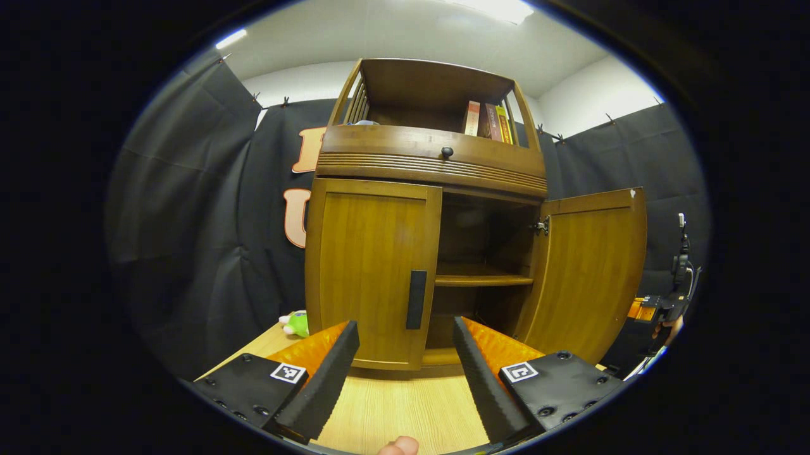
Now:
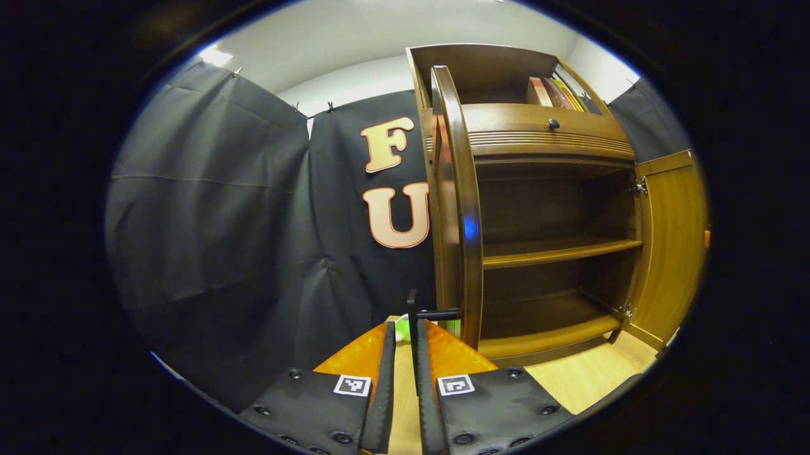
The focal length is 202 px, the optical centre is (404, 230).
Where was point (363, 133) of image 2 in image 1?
[302, 133]
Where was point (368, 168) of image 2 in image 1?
[294, 168]
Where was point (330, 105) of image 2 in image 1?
[286, 100]
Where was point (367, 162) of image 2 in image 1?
[295, 162]
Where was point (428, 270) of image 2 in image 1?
hidden
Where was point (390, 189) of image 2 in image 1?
[308, 192]
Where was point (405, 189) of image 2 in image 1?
hidden
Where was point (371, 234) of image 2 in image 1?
[284, 231]
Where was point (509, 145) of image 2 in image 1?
[392, 169]
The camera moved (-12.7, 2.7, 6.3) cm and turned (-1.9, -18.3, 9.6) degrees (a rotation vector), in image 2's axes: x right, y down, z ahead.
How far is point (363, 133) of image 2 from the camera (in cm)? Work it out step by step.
Match in image 1: (302, 133)
Lens distortion: too large to triangulate
Depth by eye ≈ 92.7 cm
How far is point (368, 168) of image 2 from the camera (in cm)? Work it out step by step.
Match in image 1: (294, 168)
Lens distortion: too large to triangulate
Depth by eye ≈ 92.5 cm
